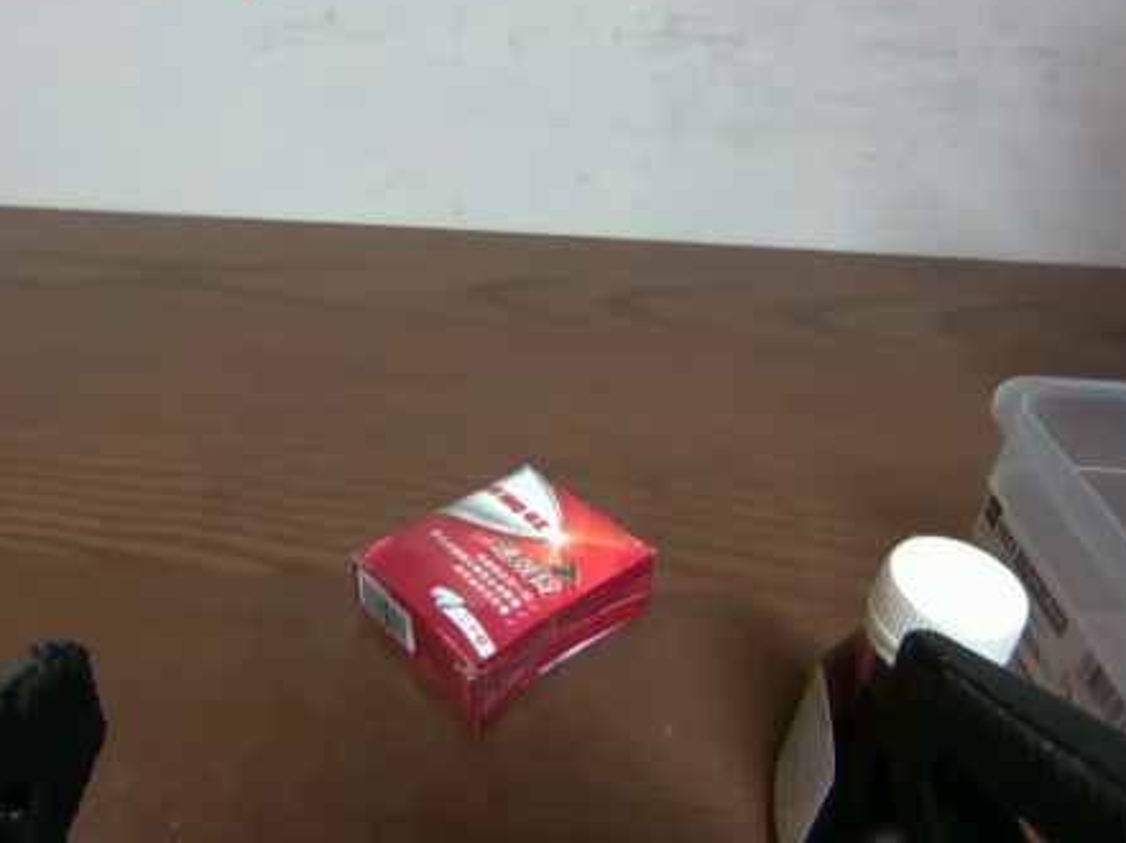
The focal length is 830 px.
Give me the width of the small red box at pixel x=504, y=583, please. Tell me briefly.
The estimated width of the small red box at pixel x=504, y=583 is 86 mm.

